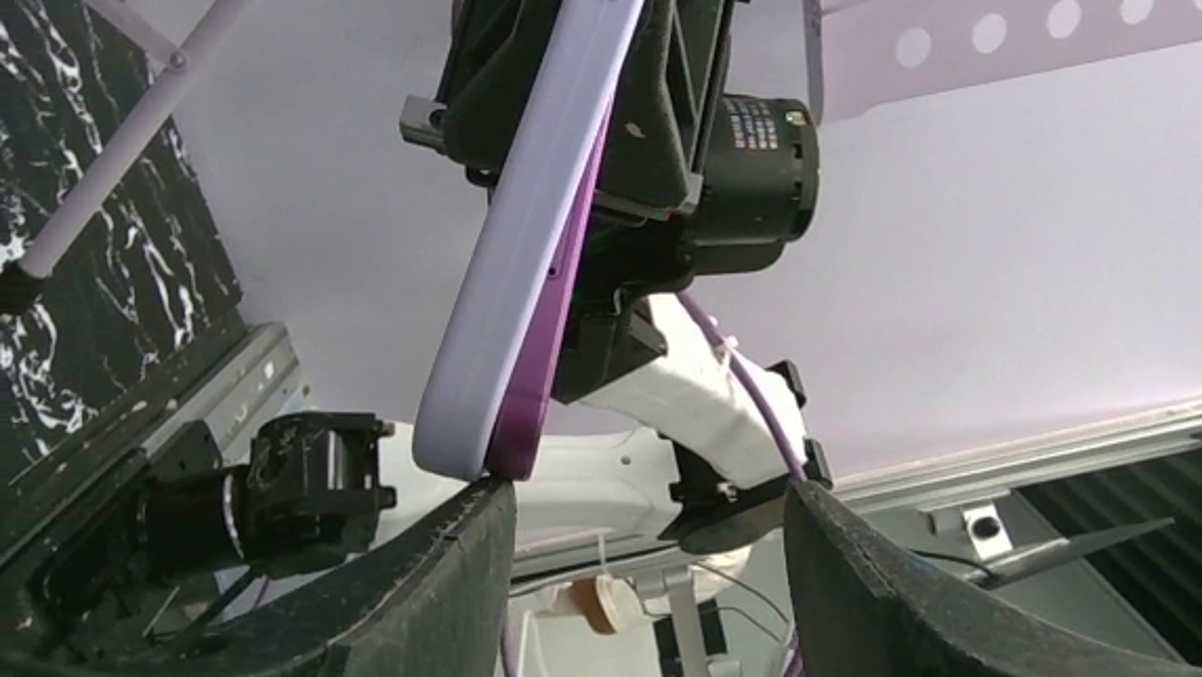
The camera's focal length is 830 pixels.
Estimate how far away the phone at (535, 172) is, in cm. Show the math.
Physical size: about 1.2 cm
Edges: (506, 163), (581, 188)
Size in pixels = sqrt((581 - 506)^2 + (188 - 163)^2) = 79 px
Distance = focal length * physical size / size in pixels = 830 * 1.2 / 79 = 12.6 cm
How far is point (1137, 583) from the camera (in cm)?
323.7
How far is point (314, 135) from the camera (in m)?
0.674
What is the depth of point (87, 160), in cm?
51.5
